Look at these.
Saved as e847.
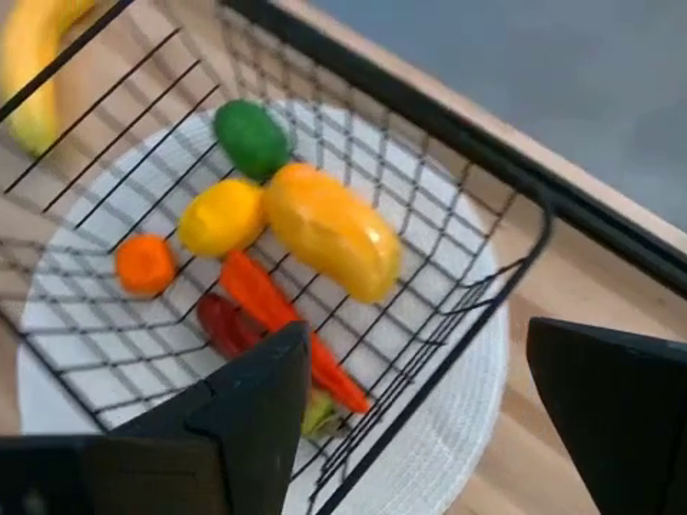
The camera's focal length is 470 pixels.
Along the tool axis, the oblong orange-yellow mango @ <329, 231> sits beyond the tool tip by 196mm.
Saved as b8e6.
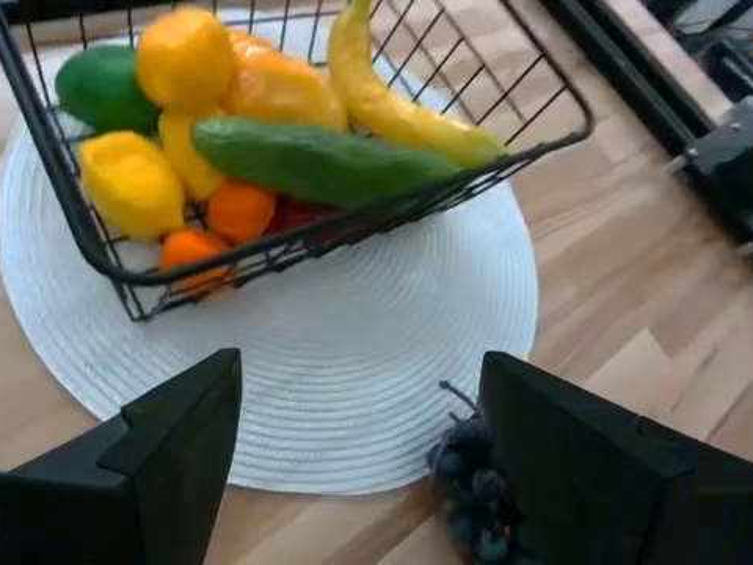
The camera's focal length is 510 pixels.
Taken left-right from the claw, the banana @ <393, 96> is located 35mm right.
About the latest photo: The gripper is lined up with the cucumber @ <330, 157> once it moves 8mm left and 26mm up.
